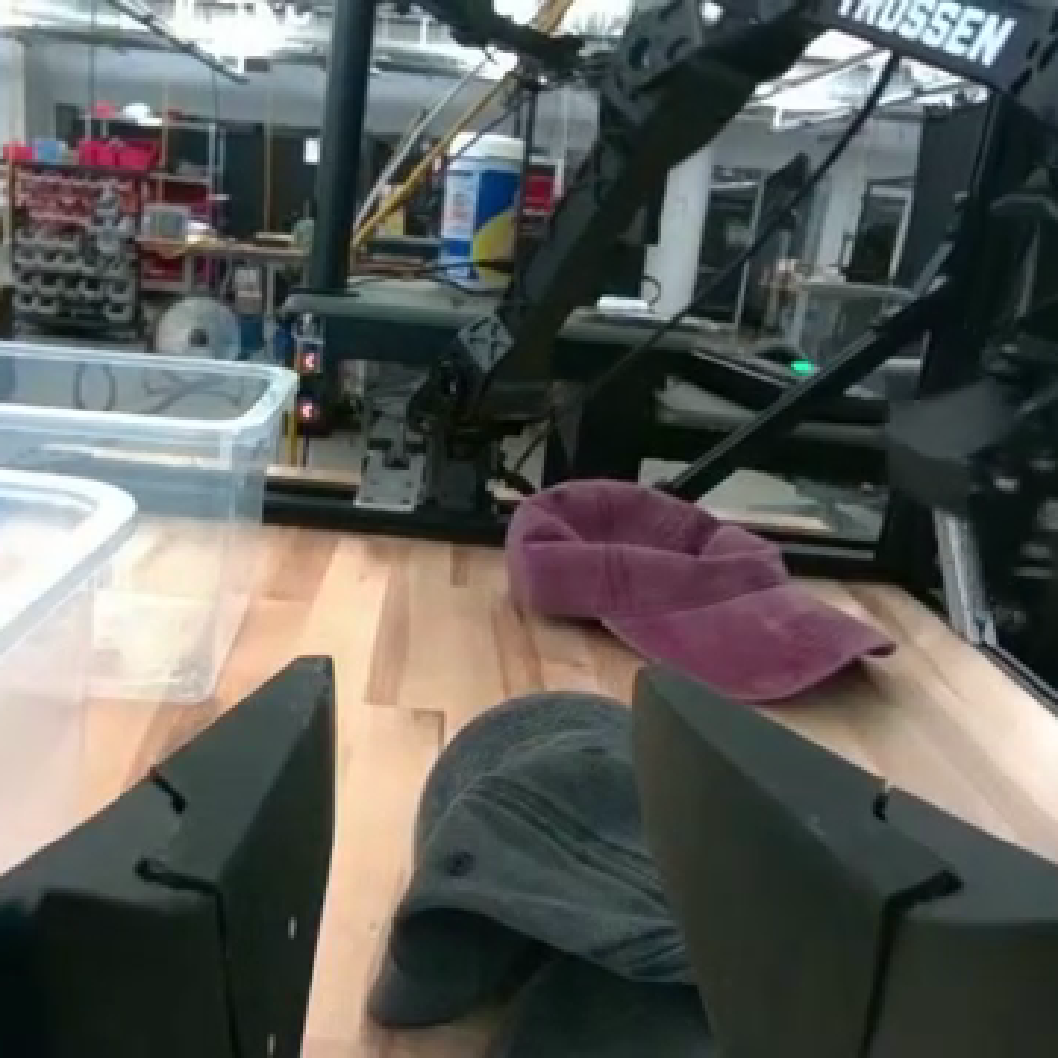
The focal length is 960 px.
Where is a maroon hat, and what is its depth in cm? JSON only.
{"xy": [627, 559], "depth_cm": 69.9}
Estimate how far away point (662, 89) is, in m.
0.539
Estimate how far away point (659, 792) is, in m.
0.097
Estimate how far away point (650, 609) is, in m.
0.702
